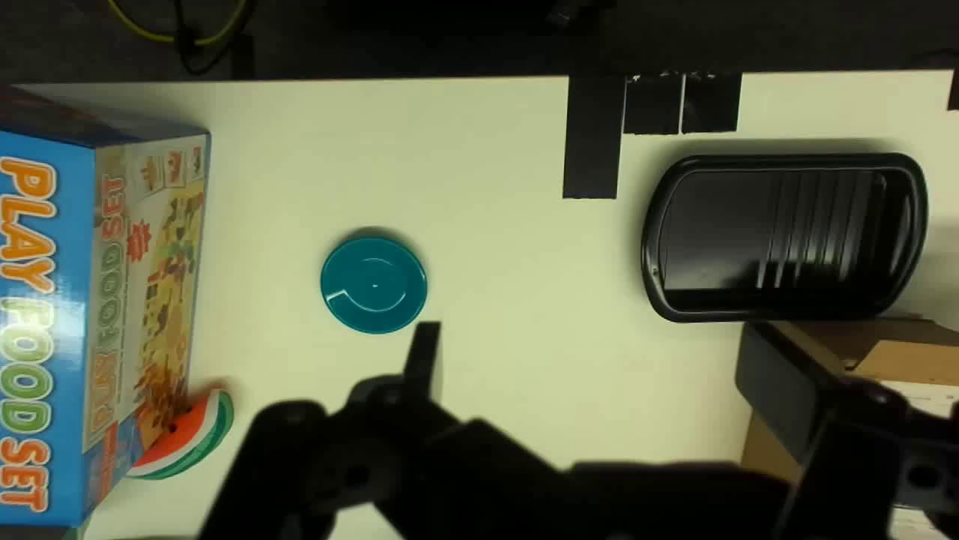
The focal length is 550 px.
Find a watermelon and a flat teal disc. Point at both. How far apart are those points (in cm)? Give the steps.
Watermelon: pixel (189, 430), depth ≈ 52.3 cm
Flat teal disc: pixel (376, 280), depth ≈ 51.9 cm
Difference in the image plane ≈ 22.8 cm
Depth difference = 52.3 - 51.9 = 0.4 cm
Total distance = √(difference in the image plane² + depth difference²) = √(22.8² + 0.4²) = 22.8 cm
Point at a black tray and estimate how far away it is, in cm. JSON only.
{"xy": [787, 235], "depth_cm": 51.5}
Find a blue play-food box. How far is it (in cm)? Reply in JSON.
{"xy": [97, 286], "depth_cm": 36.1}
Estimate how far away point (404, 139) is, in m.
0.488
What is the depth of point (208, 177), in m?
0.496
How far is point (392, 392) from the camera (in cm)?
11.5
